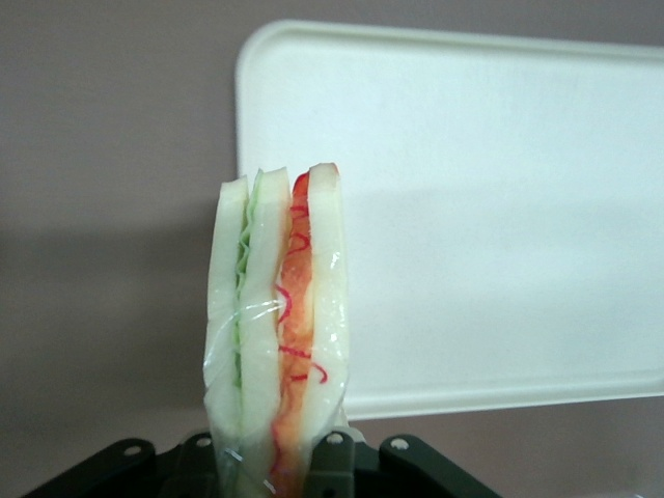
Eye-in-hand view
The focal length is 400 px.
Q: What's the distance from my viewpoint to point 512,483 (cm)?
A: 35.1 centimetres.
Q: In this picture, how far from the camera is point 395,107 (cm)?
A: 27.3 centimetres.
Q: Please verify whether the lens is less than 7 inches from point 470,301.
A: No.
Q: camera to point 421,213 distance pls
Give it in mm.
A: 290 millimetres.
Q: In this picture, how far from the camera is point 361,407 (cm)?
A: 31.1 centimetres.
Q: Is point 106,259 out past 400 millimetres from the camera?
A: No.
